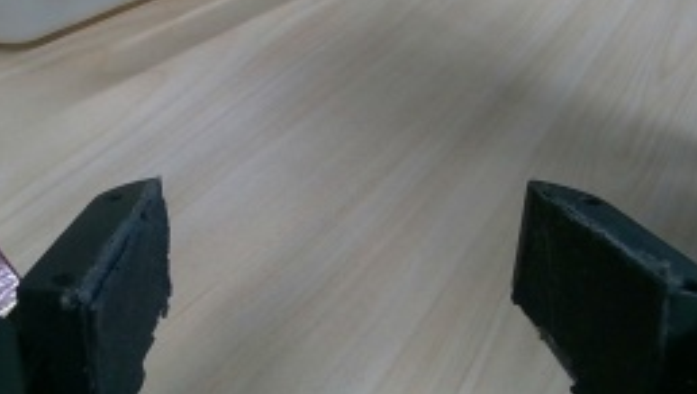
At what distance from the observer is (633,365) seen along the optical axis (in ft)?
0.257

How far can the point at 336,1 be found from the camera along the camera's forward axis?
288 mm

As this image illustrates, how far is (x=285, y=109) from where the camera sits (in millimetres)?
232

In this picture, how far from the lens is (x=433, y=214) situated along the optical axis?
9.17 inches

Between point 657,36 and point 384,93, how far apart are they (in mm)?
243

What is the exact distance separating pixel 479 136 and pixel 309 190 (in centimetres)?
9.6

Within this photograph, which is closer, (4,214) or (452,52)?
(4,214)

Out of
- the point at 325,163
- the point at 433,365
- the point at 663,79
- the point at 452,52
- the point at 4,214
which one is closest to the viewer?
the point at 4,214

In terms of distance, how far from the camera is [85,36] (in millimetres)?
212

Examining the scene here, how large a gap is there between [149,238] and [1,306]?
0.065m

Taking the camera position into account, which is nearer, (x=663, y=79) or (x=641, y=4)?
(x=663, y=79)

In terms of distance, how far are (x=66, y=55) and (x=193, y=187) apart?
0.070 meters

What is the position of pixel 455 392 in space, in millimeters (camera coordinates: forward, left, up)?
(193, -33, -63)

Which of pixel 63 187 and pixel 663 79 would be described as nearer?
pixel 63 187

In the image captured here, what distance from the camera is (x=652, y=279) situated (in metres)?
0.076

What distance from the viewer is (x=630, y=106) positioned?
1.108 feet

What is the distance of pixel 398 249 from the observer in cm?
21.6

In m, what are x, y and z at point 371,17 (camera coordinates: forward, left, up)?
(0.291, -0.011, 0.089)

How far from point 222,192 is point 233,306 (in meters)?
0.041

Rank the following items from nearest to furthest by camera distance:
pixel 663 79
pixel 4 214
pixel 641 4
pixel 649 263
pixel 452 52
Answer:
pixel 649 263
pixel 4 214
pixel 452 52
pixel 663 79
pixel 641 4

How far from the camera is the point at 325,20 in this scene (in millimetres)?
275

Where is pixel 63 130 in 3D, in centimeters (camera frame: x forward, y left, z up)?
(18.6, 9.5, 2.2)

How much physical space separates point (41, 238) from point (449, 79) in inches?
7.75
